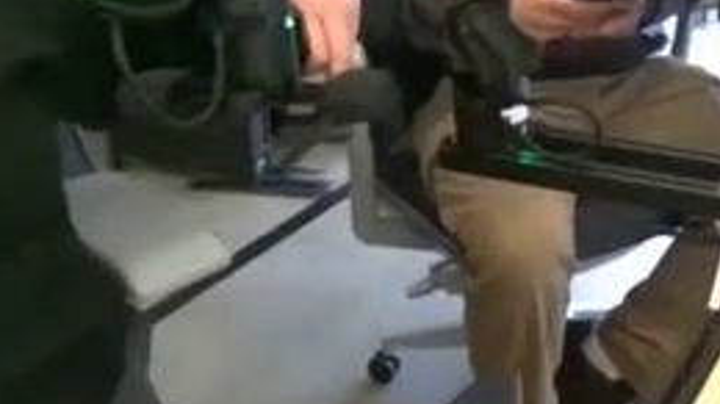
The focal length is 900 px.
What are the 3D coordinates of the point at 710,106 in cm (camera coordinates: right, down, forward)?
(53.1, -14.8, 130.0)

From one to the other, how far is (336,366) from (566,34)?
3.115ft

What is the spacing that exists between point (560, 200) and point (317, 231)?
1333mm

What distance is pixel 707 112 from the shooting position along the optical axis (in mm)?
1277

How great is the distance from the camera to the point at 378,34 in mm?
1266

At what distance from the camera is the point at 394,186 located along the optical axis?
147.7cm

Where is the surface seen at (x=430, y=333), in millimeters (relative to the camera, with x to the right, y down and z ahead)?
(153, 277, 1900)

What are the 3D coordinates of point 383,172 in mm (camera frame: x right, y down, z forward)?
(45, -46, 1483)

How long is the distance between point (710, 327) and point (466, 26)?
0.944 ft

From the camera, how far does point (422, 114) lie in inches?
54.40

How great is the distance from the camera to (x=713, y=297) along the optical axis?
19.93 inches

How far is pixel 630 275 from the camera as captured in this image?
1.479 meters

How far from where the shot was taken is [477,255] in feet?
3.947

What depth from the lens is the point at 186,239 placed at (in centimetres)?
251.1

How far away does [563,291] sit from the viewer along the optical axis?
1189 mm
